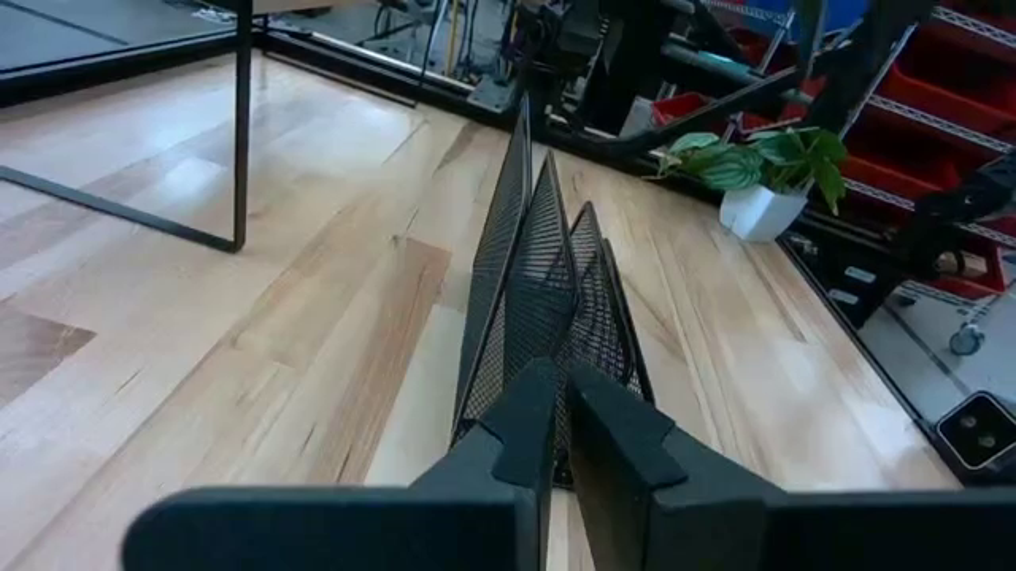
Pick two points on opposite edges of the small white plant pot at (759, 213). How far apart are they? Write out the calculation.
True size ≈ 7.2 cm
Edges: (762, 186), (762, 240)
Size in the image = 240 - 186 = 54 px
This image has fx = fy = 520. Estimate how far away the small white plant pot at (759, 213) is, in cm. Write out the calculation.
Distance from the camera = focal length · true size / size in the image = 520 · 7.2 / 54 = 69.3 cm
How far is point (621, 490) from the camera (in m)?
0.067
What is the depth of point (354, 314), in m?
0.291
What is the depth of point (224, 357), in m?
0.241
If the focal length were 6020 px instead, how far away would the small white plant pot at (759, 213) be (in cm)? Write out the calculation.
Distance from the camera = focal length · true size / size in the image = 6020 · 7.2 / 54 = 802.7 cm
